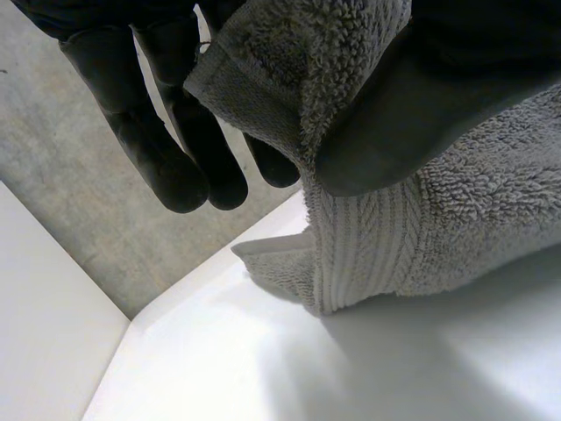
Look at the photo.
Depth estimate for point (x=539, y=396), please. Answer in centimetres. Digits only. 12.1
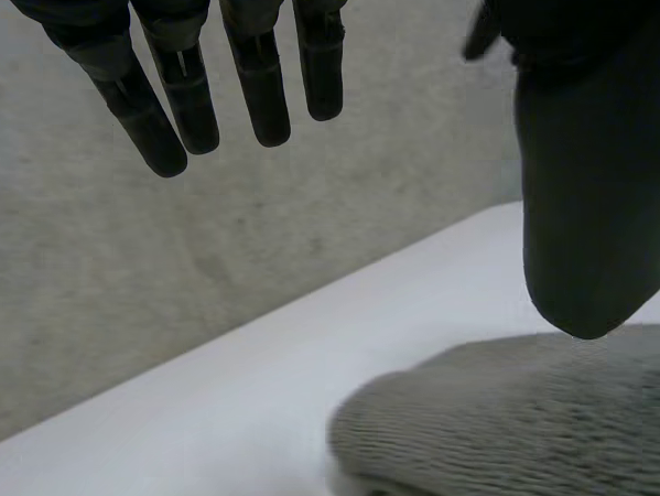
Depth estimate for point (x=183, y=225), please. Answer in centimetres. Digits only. 62.2
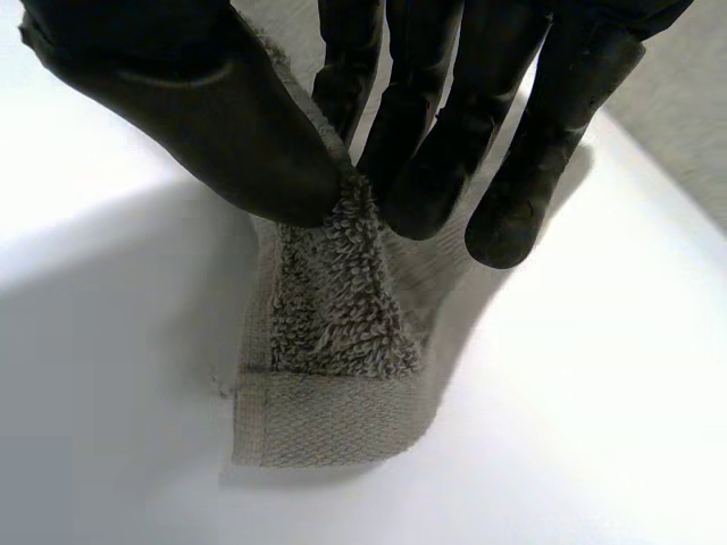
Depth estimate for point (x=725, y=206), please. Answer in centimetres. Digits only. 55.0
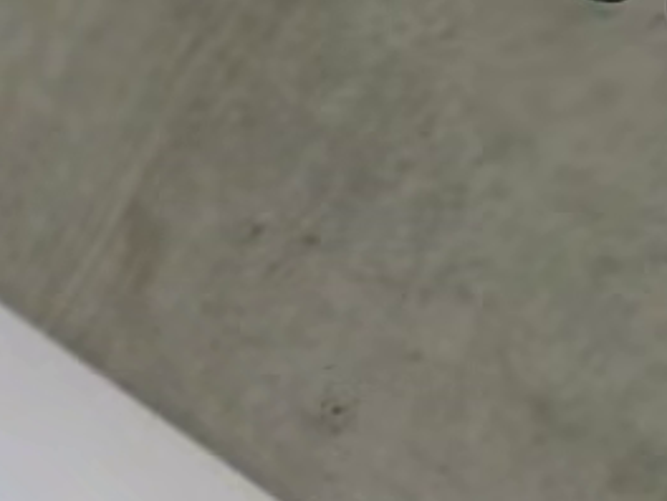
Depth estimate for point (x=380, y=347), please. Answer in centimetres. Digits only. 66.9
